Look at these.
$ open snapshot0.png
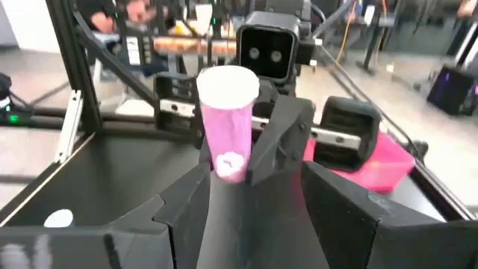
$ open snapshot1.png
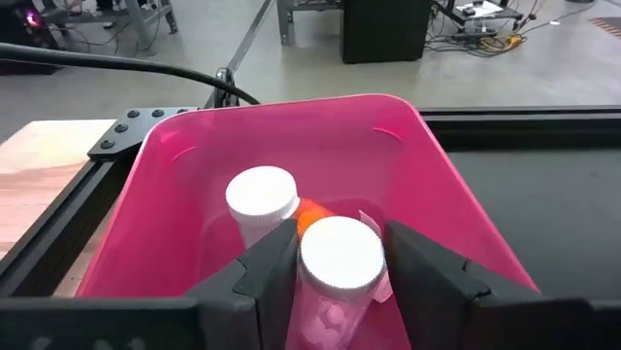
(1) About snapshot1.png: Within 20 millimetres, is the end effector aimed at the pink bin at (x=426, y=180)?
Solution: nope
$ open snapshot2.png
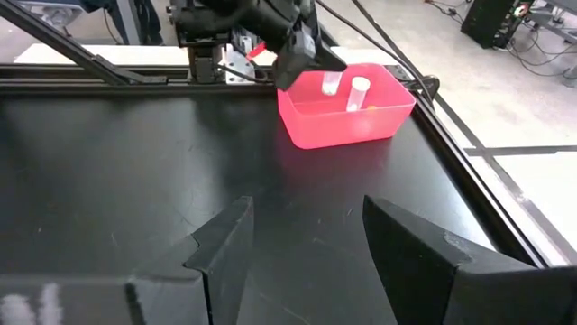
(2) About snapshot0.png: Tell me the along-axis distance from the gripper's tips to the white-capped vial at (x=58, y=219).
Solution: around 143 millimetres
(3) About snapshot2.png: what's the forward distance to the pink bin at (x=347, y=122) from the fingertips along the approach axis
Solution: around 301 millimetres
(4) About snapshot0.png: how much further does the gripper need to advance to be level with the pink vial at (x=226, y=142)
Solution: around 10 millimetres
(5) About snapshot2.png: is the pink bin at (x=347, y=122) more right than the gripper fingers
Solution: yep
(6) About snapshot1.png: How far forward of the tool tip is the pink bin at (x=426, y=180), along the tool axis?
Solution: around 33 millimetres
